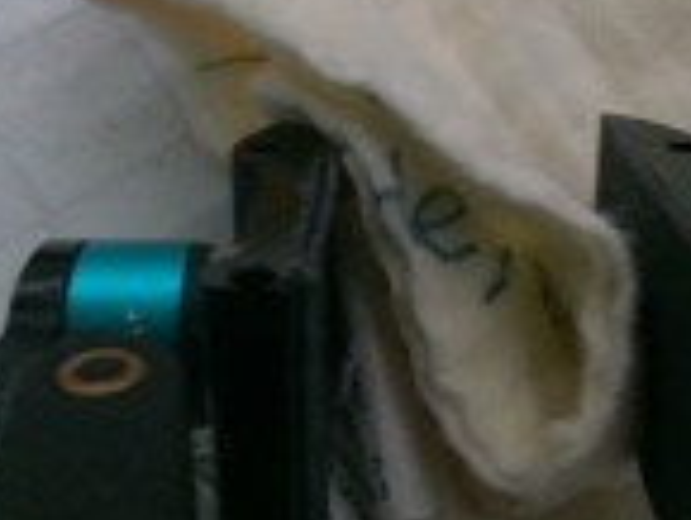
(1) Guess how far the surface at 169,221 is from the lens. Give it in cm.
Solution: Approximately 11.4 cm.
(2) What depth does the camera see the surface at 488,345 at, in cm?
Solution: Close to 8.6 cm.
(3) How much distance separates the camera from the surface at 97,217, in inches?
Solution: Roughly 4.6 in from the viewpoint.
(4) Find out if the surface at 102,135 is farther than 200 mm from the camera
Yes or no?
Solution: no
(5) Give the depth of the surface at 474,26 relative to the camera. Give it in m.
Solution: Estimated at 0.092 m.
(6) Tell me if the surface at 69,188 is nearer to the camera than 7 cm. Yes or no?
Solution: no
